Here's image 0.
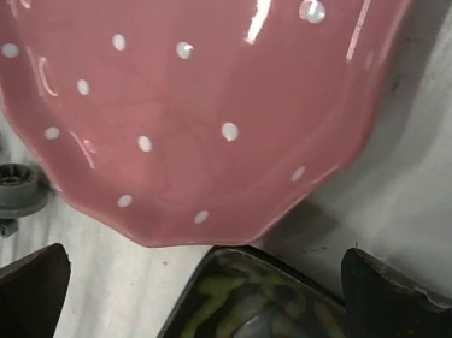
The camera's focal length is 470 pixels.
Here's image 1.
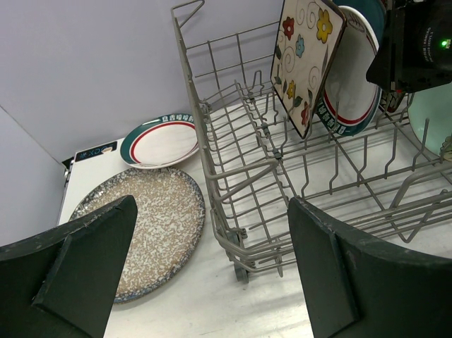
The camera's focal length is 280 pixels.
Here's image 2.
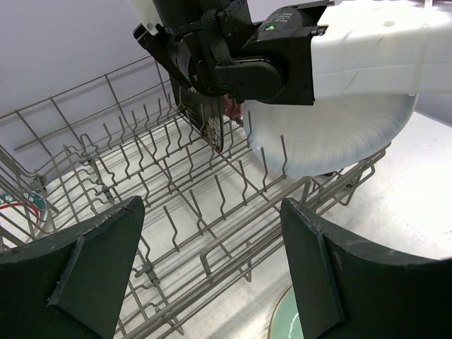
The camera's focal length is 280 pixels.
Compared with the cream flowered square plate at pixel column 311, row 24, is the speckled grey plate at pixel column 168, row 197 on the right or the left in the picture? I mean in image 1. Left
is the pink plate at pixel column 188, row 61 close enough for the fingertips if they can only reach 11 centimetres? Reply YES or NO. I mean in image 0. YES
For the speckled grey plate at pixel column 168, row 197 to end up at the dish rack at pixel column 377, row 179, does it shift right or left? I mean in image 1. Right
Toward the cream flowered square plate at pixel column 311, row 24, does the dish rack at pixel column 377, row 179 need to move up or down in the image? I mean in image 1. Up
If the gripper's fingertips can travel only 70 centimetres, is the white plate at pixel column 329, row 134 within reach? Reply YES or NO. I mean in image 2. YES
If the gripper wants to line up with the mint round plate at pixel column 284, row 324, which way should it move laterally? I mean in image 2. Right
